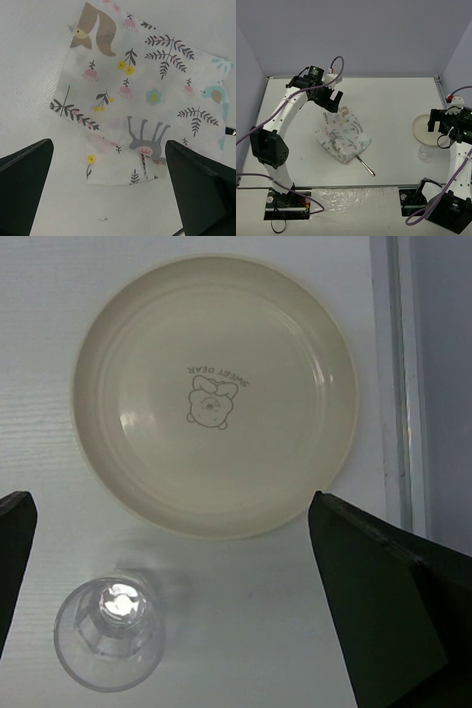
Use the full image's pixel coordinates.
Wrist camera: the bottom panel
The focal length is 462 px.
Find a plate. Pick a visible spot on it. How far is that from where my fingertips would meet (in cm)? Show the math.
Where the fingertips would meet: pixel (169, 501), depth ≈ 14.9 cm
Plate: pixel (217, 410), depth ≈ 33.5 cm
Ahead = object depth - fingertip depth = 33.5 - 14.9 = 18.6 cm
Right of the fingertips ≈ 3.5 cm
Down from the fingertips ≈ -4.0 cm
Distance = √(ahead² + right² + down²) = √(18.6² + 3.5² + (-4.0)²) = 19.3 cm
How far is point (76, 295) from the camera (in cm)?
34.3
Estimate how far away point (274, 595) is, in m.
0.32
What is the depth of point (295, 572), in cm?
32.5
